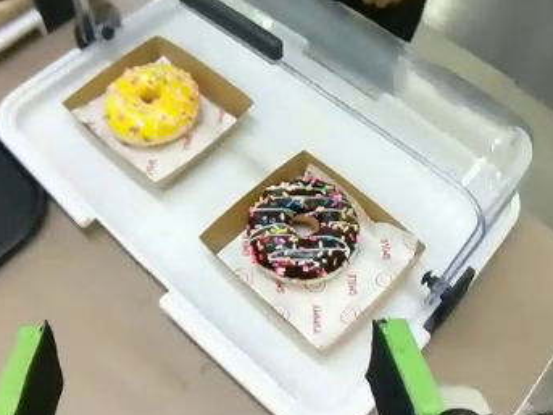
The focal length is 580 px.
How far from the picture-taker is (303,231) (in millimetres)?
496

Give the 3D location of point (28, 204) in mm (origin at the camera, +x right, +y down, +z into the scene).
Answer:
(-234, 0, 517)

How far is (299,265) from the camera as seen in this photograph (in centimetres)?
46.2

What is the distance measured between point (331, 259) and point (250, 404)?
0.132 meters

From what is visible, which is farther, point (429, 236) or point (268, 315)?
point (429, 236)

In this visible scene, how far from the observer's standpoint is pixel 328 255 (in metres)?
0.464

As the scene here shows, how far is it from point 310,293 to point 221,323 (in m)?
0.076

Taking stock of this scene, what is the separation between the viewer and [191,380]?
17.71 inches

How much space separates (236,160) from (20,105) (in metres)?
0.230

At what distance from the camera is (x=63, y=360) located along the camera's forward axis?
0.450 metres

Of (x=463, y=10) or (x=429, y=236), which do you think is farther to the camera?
(x=463, y=10)

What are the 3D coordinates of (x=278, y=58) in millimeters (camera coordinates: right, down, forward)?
(1, -94, 363)

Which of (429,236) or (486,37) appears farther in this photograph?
(486,37)

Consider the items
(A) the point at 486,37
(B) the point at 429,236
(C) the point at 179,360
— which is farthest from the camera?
(A) the point at 486,37

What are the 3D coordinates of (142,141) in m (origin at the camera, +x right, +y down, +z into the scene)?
(-0.125, -0.061, 0.530)

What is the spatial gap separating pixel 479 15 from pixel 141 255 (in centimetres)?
186.1

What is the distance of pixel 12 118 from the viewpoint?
0.539 metres

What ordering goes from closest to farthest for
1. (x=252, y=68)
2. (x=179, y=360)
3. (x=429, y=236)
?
1. (x=179, y=360)
2. (x=429, y=236)
3. (x=252, y=68)

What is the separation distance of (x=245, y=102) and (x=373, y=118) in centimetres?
21.9

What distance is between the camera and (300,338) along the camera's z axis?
46.7 centimetres

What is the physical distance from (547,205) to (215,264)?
1.259 metres

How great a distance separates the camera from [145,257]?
0.479 metres

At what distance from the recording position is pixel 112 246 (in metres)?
0.504
